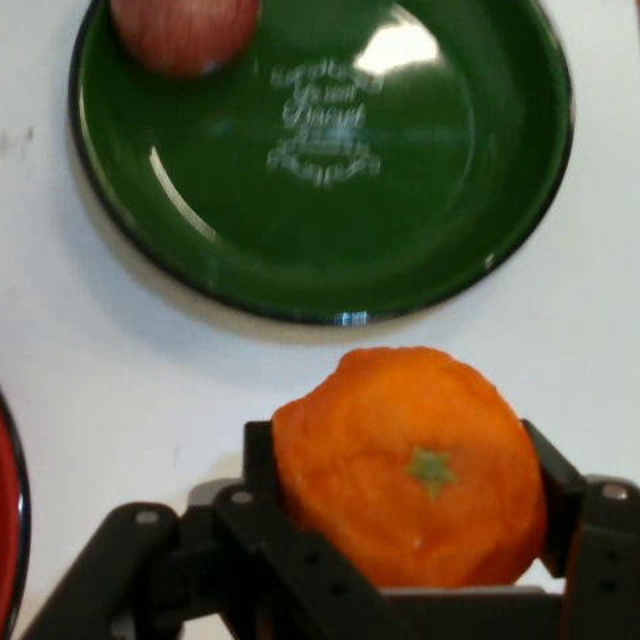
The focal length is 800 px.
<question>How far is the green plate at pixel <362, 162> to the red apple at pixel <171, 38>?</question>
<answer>Estimated: 10.6 centimetres.</answer>
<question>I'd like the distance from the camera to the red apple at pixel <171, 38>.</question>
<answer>35.0 centimetres.</answer>
